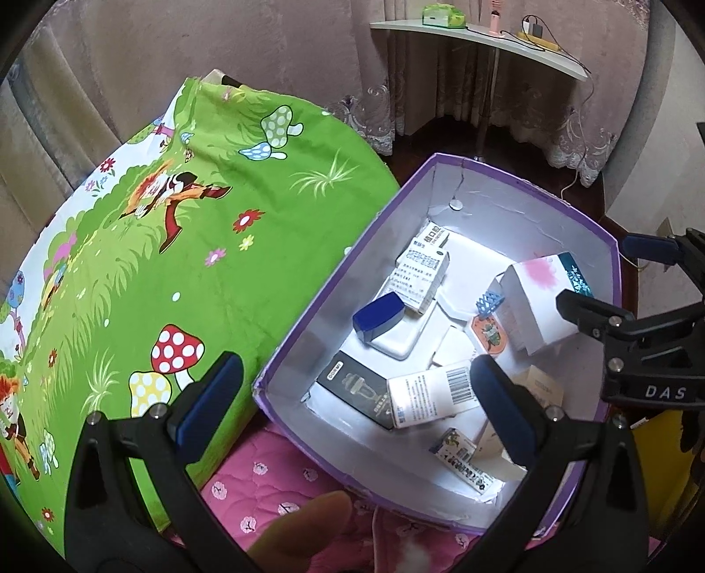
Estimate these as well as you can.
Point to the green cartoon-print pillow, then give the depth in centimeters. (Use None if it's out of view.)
(176, 247), 26 centimetres

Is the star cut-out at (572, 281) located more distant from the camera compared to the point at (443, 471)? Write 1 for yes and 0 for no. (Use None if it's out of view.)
None

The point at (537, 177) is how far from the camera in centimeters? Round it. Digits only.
112

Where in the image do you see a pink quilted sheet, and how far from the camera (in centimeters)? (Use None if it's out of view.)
(282, 485), 17 centimetres

